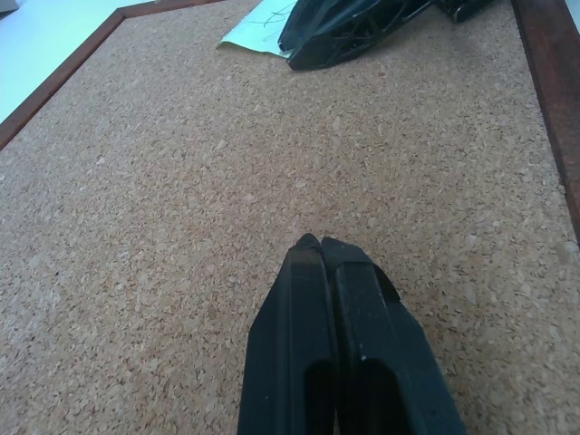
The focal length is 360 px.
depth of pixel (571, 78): 5.0 inches
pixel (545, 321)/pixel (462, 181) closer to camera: pixel (545, 321)
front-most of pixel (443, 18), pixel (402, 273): pixel (402, 273)
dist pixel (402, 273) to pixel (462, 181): 1.5 inches
